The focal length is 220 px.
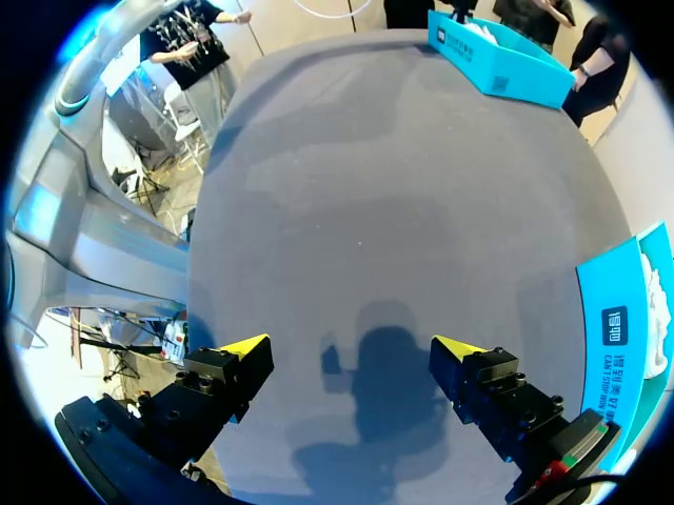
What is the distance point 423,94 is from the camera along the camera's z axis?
1.141 ft

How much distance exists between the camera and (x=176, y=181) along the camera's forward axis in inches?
61.89

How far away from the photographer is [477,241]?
0.840ft

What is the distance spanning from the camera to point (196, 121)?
3.349 ft

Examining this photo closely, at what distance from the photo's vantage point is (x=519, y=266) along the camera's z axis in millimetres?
236

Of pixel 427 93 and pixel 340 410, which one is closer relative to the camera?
pixel 340 410

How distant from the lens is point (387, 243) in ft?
0.901

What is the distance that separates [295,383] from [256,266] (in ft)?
0.553

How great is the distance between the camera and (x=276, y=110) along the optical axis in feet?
1.303

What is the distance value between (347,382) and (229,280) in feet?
0.727

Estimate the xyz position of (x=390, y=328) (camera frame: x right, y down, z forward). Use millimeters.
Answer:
(45, 82, 246)

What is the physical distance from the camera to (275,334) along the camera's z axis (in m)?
0.264

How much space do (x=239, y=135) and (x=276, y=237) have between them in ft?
0.985

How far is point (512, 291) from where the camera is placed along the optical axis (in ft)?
0.756

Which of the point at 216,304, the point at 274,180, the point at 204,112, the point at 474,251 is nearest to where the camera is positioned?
the point at 474,251

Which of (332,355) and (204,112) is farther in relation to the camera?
(204,112)

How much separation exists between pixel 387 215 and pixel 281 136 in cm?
26.6

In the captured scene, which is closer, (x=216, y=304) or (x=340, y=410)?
(x=340, y=410)

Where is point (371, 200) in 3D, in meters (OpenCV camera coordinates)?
(0.026, -0.080, 0.294)

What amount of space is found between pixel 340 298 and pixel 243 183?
26.7 cm

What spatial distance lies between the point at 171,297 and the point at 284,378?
1.955 ft

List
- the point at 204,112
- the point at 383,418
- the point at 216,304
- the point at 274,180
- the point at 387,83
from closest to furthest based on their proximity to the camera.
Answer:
the point at 383,418 < the point at 216,304 < the point at 274,180 < the point at 387,83 < the point at 204,112

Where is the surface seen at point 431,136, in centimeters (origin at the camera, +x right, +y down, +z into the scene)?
(13.2, -20.4, 31.2)
